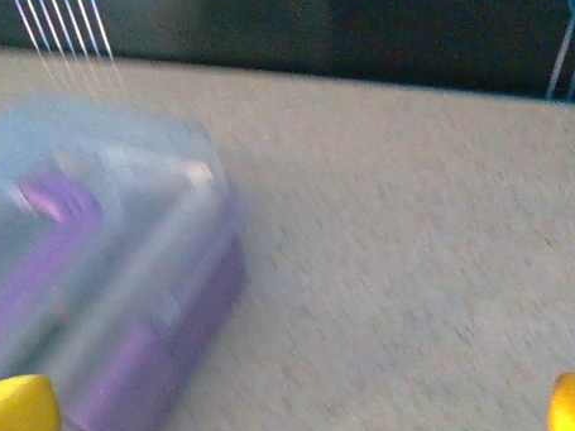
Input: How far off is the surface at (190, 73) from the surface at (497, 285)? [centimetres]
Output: 39.5 centimeters.
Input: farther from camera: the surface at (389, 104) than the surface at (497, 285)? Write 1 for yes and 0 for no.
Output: 1
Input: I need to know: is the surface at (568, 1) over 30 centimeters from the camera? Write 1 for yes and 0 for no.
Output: 1
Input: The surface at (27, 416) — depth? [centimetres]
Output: 8.5 centimeters.
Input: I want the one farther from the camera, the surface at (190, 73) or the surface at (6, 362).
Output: The surface at (190, 73).
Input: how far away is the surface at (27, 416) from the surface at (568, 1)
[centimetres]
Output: 49.5 centimeters.
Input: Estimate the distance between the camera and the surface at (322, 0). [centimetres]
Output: 48.9 centimeters.
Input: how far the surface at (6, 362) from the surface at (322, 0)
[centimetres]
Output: 42.5 centimeters.
